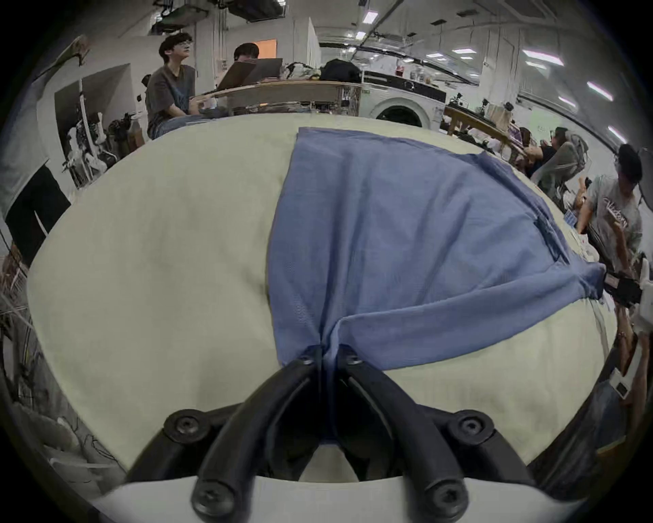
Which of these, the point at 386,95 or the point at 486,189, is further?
the point at 386,95

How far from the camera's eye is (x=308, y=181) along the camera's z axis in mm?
212

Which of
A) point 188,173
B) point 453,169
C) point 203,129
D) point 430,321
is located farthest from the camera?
point 203,129

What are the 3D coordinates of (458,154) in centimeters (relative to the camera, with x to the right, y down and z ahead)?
(33.5, -27.2, 36.8)

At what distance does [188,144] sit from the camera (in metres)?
0.367

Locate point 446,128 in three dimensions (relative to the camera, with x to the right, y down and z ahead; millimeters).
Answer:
(861, -958, 1002)

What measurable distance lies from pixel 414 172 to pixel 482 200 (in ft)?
0.399

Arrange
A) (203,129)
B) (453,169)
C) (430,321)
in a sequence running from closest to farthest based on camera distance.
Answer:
(430,321) < (453,169) < (203,129)

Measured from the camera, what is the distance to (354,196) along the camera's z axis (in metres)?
0.195

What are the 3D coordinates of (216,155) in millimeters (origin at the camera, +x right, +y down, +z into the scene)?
(-198, -192, 280)

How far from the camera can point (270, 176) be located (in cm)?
22.1

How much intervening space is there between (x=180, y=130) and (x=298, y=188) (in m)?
0.959

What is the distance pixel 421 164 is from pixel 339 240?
231 millimetres

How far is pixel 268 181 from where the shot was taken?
21.2cm

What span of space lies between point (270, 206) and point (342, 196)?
0.075m

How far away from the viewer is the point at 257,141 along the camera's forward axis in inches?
12.90

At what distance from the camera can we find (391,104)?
36.11 inches

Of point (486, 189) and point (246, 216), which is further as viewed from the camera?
point (486, 189)

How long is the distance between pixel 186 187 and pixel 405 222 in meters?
0.277

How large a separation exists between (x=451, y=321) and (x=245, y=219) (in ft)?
0.676

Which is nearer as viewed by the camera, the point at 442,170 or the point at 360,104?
the point at 442,170

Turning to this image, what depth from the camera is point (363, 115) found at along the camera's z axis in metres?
0.995

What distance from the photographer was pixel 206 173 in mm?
230
